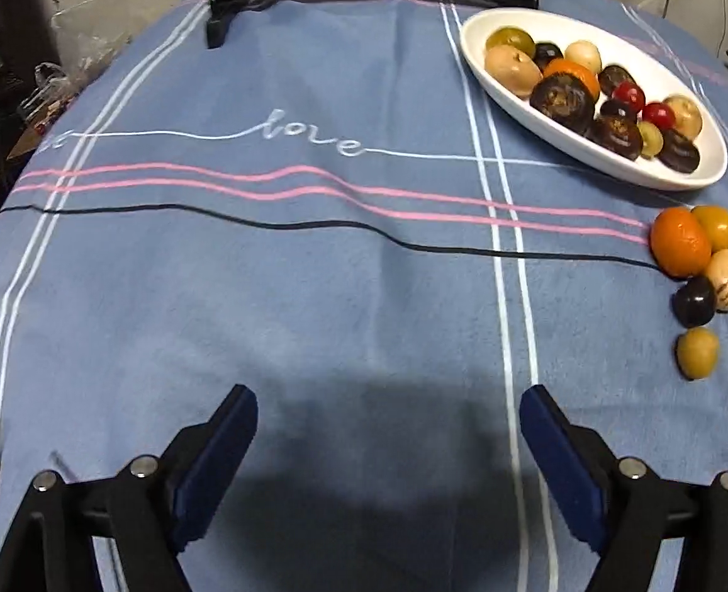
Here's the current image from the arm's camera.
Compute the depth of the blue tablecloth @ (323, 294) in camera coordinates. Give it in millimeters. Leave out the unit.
181
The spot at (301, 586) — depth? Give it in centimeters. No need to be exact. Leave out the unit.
12
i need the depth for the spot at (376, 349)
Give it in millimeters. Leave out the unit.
169
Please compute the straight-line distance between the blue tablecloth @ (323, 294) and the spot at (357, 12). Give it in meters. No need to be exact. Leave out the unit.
0.33
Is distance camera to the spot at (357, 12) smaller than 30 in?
Yes
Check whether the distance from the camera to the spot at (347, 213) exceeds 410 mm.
No
